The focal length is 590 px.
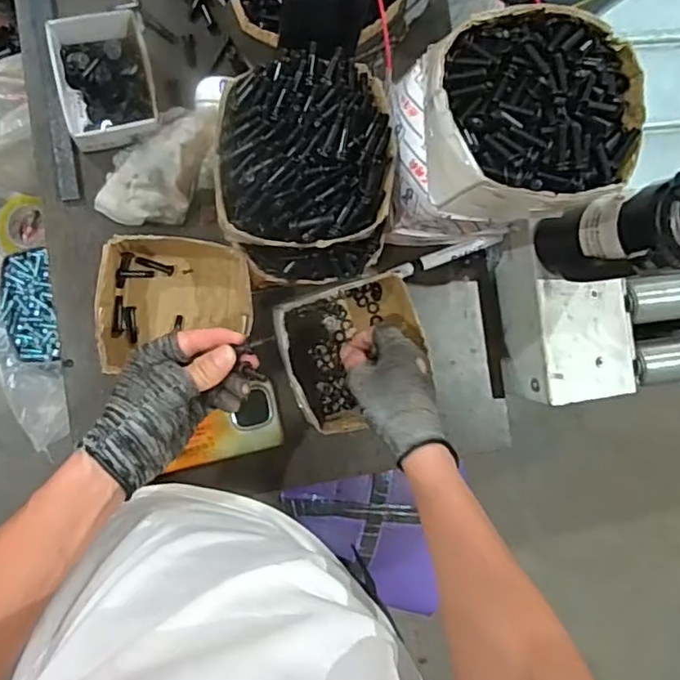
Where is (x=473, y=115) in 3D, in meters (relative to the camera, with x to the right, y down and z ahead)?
(0.096, -0.165, 0.435)

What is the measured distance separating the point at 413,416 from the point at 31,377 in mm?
687

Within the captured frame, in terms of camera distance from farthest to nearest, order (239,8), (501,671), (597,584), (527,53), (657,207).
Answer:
(597,584) → (239,8) → (657,207) → (527,53) → (501,671)

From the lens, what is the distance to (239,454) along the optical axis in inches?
25.20

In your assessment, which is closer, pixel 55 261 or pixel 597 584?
pixel 55 261

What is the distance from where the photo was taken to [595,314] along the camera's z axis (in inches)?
26.49

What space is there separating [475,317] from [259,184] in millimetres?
332

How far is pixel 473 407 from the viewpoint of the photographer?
0.704m

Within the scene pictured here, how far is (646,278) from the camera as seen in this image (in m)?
0.758

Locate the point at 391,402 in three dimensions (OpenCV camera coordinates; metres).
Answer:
(0.041, 0.051, 0.519)

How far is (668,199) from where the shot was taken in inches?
18.72

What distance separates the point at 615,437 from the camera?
4.932ft

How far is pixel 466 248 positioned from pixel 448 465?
0.281 metres

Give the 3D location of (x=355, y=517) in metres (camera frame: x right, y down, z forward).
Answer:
(0.020, 0.293, 1.033)

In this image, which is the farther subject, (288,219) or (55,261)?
(55,261)

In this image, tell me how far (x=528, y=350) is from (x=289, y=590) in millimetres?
387

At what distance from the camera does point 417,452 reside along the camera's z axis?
0.497 meters

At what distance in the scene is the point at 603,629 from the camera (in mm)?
1562

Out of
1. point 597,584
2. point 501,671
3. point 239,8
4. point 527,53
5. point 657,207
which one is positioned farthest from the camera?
point 597,584

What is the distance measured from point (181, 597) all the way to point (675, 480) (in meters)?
1.471

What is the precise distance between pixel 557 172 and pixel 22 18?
0.559 metres

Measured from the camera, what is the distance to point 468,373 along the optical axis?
27.62 inches

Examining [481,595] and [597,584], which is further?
[597,584]
